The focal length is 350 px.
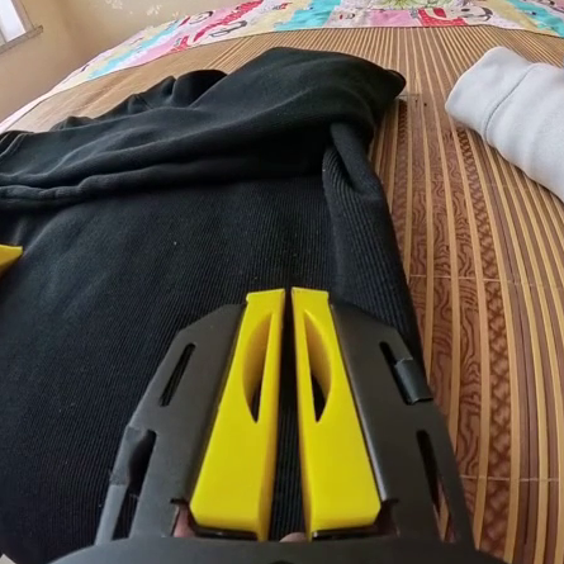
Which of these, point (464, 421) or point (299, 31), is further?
point (299, 31)

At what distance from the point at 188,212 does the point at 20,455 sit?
0.215 m

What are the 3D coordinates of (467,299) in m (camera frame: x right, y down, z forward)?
(0.105, 0.009, 0.186)

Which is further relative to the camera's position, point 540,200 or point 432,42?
point 432,42

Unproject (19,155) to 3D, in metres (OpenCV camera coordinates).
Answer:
(-0.382, -0.192, 0.421)

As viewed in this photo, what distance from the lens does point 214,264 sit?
0.777 feet

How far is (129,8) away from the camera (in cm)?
160.0

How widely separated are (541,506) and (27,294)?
14.54 inches

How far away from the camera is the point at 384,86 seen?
1.110 feet

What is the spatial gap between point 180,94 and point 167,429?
518mm

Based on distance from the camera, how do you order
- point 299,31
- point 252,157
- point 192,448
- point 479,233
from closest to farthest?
point 192,448
point 479,233
point 252,157
point 299,31

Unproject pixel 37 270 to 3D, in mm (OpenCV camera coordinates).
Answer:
(-219, -13, 275)

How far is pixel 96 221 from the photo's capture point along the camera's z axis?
302mm

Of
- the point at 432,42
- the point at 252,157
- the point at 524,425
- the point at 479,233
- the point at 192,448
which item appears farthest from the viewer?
the point at 432,42

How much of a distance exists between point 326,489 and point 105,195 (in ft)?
1.156

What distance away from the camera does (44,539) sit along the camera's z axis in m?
0.133

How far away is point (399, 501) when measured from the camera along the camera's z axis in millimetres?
58

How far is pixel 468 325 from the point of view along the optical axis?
17.5 centimetres

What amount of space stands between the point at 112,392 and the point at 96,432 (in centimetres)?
2.5

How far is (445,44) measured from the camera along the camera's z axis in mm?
554

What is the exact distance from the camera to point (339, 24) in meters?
0.824

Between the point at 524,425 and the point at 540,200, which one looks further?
the point at 540,200

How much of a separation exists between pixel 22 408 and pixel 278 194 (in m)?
0.241
